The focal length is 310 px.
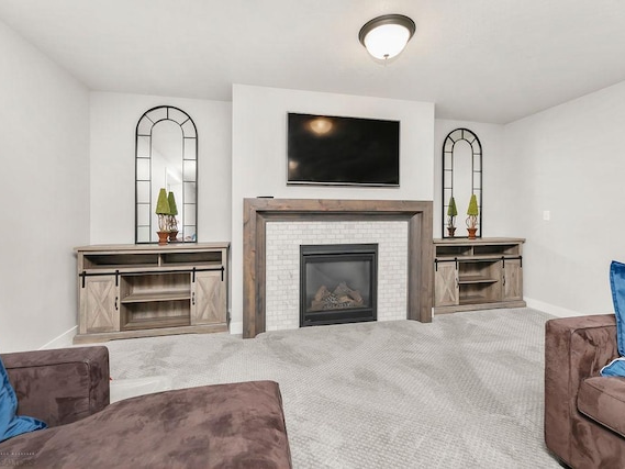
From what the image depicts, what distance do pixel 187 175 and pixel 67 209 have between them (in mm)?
1160

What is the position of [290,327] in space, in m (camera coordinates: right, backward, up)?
(-0.23, -3.29, -0.99)

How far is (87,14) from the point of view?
213 centimetres

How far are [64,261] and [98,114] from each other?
63.5 inches

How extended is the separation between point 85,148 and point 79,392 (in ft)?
9.76

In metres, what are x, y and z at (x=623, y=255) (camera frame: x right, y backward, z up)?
(3.07, -2.97, -0.21)

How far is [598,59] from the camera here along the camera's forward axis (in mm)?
2566

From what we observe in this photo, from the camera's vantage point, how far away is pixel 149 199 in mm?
3543

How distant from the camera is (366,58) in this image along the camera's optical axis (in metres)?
2.62

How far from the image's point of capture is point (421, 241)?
3463 mm

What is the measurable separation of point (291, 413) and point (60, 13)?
2.99 metres

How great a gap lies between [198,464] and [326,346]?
82.3 inches

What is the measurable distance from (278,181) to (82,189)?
200 centimetres

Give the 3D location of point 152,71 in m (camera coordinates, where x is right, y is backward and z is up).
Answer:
(-1.50, -2.94, 1.52)

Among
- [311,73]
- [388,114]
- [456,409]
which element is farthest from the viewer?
[388,114]

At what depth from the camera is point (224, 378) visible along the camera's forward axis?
2243 mm

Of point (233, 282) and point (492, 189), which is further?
point (492, 189)

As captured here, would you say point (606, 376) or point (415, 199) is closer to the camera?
point (606, 376)

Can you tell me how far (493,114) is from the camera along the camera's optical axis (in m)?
4.00

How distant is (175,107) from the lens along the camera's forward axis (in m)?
3.56

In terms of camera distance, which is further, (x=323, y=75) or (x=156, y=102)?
(x=156, y=102)

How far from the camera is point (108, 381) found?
1273mm

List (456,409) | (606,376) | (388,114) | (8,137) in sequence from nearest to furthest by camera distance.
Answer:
1. (606,376)
2. (456,409)
3. (8,137)
4. (388,114)
